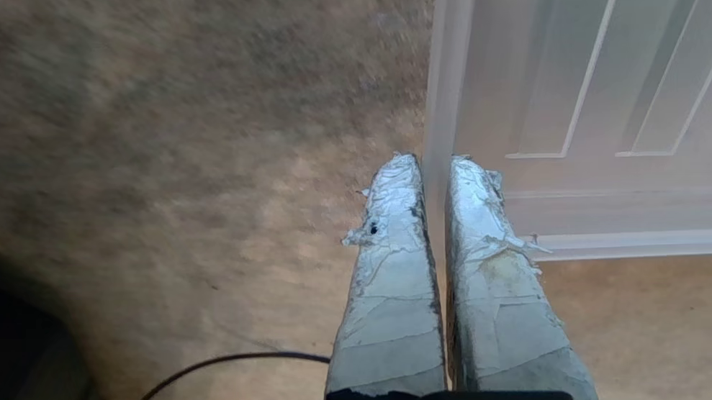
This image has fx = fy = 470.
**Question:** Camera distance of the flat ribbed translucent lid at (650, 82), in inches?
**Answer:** 8.1 in.

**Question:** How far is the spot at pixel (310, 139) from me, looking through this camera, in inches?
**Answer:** 10.7 in.

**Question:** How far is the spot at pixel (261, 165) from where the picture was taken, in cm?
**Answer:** About 29.1 cm from the camera.

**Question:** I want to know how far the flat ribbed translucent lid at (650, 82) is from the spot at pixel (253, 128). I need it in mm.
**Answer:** It's about 207 mm.

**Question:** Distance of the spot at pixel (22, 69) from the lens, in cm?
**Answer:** Depth: 25.8 cm.

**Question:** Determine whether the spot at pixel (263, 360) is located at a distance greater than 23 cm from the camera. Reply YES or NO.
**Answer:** YES

